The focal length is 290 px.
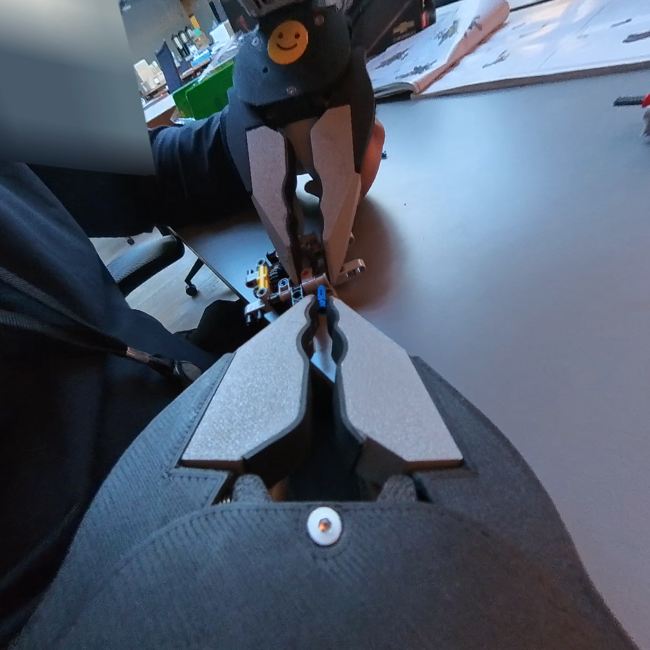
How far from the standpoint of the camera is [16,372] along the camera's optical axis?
0.154m

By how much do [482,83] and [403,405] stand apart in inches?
15.13

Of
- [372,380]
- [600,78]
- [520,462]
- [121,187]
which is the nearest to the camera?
[520,462]

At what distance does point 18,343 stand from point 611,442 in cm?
27.7

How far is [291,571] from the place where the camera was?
4.4cm

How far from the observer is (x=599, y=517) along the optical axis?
8.9cm

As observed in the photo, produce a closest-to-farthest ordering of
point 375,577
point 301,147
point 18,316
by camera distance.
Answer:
point 375,577 → point 18,316 → point 301,147

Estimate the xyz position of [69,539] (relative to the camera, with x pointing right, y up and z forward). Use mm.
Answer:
(-127, -106, 142)

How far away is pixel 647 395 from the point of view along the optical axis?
0.103 metres

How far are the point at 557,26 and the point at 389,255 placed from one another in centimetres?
36.9

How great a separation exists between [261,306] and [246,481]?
0.140 metres

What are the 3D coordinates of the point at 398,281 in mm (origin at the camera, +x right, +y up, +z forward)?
(47, 27, 184)

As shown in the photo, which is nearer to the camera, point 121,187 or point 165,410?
point 165,410

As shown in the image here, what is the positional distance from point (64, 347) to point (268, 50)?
8.80 inches

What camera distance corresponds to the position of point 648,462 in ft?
0.305

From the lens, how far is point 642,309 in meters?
0.122

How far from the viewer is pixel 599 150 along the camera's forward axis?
18.8 centimetres

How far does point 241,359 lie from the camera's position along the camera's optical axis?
0.093 m

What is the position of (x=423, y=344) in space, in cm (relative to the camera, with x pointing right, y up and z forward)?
(5.1, -1.0, 15.0)

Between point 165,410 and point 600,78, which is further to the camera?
point 600,78

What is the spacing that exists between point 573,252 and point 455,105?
0.842 ft

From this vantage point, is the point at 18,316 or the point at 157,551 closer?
the point at 157,551

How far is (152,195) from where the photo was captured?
0.344 meters
